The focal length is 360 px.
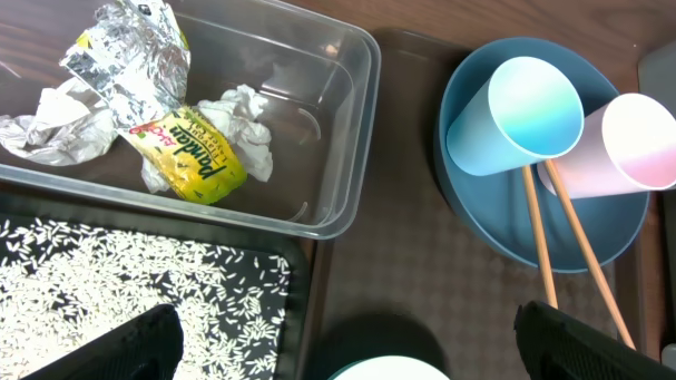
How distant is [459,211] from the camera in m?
0.273

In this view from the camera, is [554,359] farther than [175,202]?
No

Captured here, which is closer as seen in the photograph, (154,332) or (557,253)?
(154,332)

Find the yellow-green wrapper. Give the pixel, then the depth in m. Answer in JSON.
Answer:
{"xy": [194, 161], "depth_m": 0.248}

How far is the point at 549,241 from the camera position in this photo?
319mm

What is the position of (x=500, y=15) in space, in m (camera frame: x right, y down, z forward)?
(0.173, -0.186, 0.380)

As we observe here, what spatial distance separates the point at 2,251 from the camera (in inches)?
9.27

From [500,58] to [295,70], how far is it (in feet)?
0.594

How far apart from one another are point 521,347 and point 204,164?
0.709ft

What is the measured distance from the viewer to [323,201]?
0.265 meters

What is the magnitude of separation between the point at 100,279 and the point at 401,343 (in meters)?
0.218

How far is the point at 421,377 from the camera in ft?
0.761

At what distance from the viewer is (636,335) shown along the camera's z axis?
0.306 m

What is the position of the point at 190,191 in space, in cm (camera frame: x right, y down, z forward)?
(-10.1, 0.1, 25.1)

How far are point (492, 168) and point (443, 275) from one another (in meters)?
0.095

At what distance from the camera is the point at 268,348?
25.6 centimetres

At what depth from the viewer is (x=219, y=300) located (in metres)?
0.256

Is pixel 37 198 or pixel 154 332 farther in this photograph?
pixel 37 198
